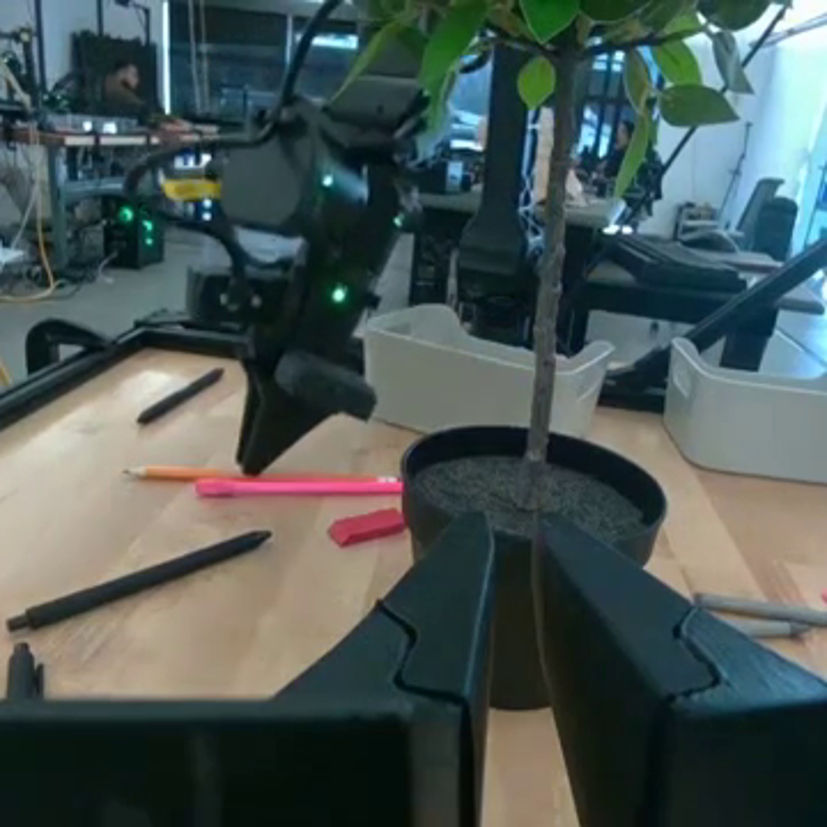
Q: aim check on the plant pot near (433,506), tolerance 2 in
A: No
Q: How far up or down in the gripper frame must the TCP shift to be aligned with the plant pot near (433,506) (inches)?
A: Down by 3 in
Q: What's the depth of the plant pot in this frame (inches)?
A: 12 in
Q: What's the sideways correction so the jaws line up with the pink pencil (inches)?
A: Left by 7 in
